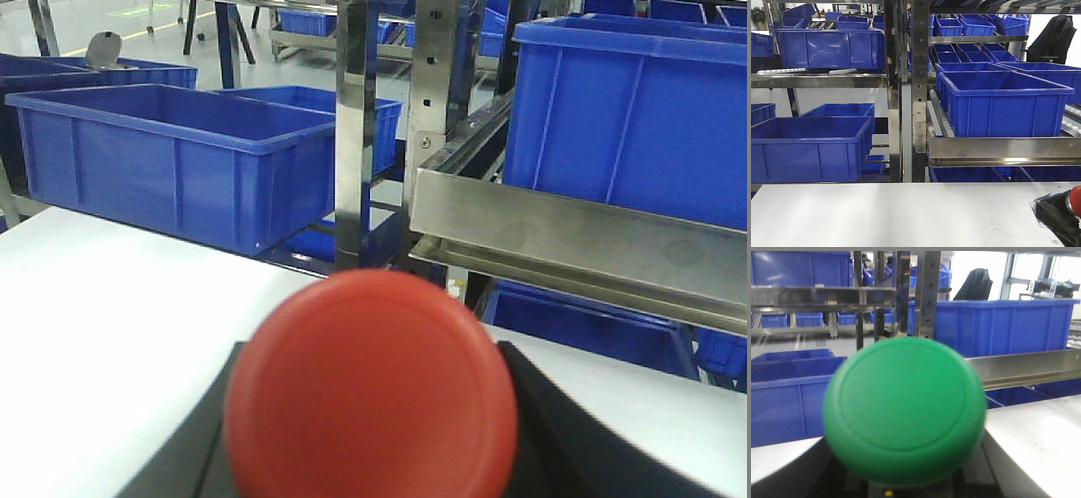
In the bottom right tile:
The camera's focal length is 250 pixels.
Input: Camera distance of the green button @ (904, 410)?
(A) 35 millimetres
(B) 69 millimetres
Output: B
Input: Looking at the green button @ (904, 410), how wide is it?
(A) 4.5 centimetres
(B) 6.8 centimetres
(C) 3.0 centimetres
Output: A
